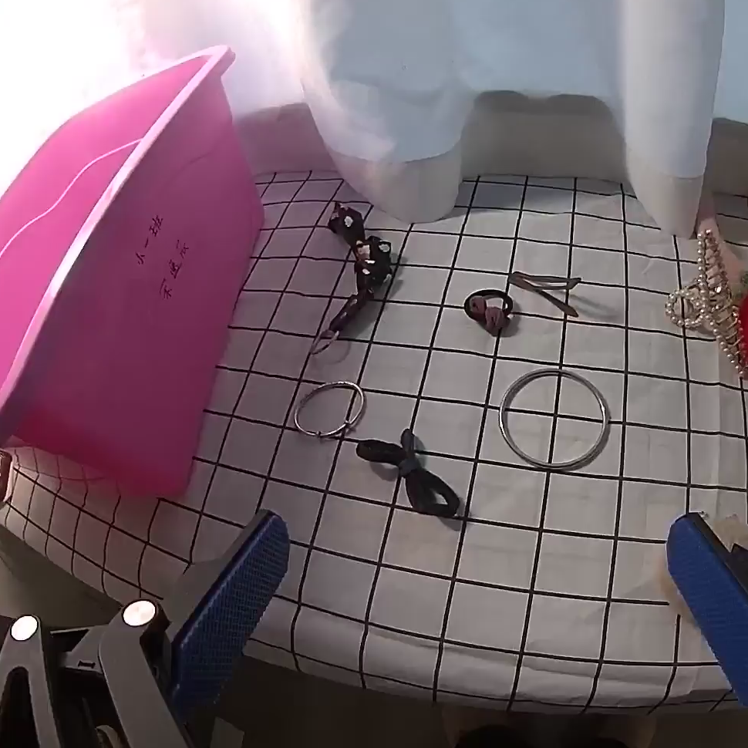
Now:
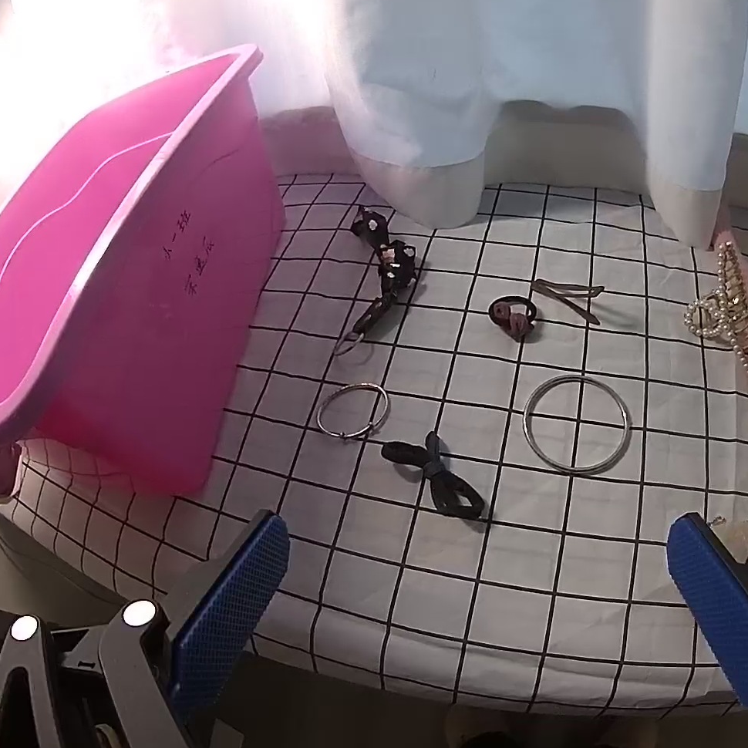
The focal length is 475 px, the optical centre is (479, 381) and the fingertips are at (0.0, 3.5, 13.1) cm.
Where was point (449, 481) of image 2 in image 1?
[425, 479]
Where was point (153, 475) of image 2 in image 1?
[137, 478]
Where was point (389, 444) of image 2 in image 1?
[364, 442]
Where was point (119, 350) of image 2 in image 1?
[96, 355]
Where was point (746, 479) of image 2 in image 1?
[729, 473]
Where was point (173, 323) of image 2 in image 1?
[150, 326]
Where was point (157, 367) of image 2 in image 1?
[135, 370]
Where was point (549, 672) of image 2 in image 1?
[528, 671]
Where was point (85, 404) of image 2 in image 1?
[66, 409]
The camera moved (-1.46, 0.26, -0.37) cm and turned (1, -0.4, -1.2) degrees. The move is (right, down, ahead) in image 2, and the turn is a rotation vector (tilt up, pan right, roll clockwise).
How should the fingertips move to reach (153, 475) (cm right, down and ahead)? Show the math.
Match in image 1: (137, 478)
Lens distortion: too large to triangulate
Estimated depth ≈ 25.5 cm
Right of the camera ≈ -21.6 cm
Down from the camera ≈ 6.2 cm
From the fingertips = (right, down, depth) - fingertips = (-21.6, 6.2, 25.5) - (0.0, 3.5, 13.1) = (-21.6, 2.7, 12.4) cm
Would the fingertips close on that exact spot? no
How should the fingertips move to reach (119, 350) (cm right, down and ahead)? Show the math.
Match in image 1: (96, 355)
Lens distortion: too large to triangulate
Estimated depth ≈ 20.0 cm
Right of the camera ≈ -19.3 cm
Down from the camera ≈ -1.6 cm
From the fingertips = (right, down, depth) - fingertips = (-19.3, -1.6, 20.0) - (0.0, 3.5, 13.1) = (-19.3, -5.1, 6.9) cm
Would the fingertips close on that exact spot? no
